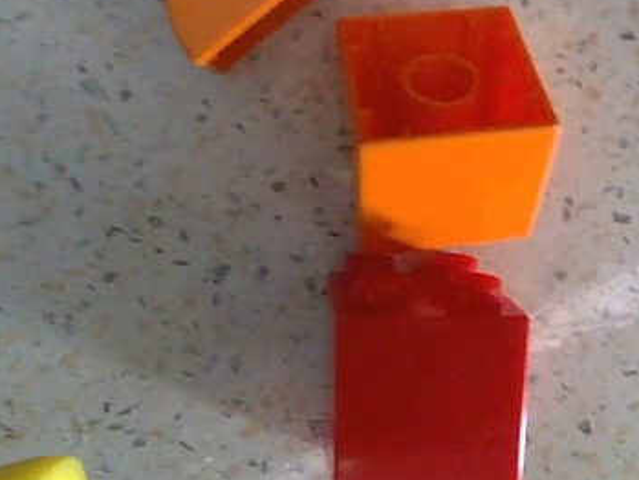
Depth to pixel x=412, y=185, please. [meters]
0.114 meters.
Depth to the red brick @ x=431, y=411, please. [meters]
0.116 meters.
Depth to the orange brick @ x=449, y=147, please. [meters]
0.108 meters.
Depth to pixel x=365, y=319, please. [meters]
0.112 meters.
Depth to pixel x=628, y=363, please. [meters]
0.147 meters.
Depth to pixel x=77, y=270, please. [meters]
0.140 meters.
